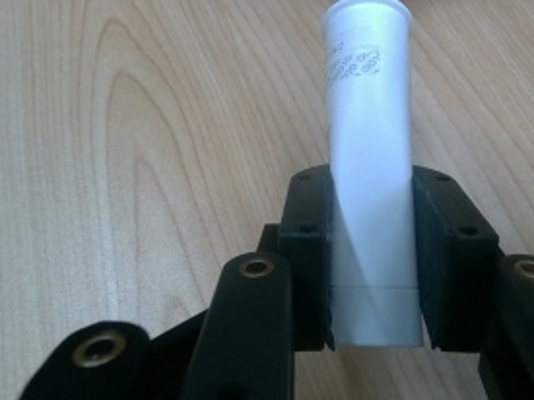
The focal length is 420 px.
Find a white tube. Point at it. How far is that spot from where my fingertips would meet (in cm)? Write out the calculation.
Where the fingertips would meet: pixel (360, 208), depth ≈ 11.2 cm
White tube: pixel (367, 158), depth ≈ 10.0 cm
Forward = object depth − fingertip depth = 10.0 − 11.2 = -1.2 cm
Right of the fingertips ≈ 0.1 cm
Down from the fingertips ≈ -1.3 cm
Total distance = √(forward² + right² + down²) = √((-1.2)² + 0.1² + (-1.3)²) = 1.8 cm
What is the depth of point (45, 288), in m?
0.120
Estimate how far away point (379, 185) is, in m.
0.097
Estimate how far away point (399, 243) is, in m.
0.092
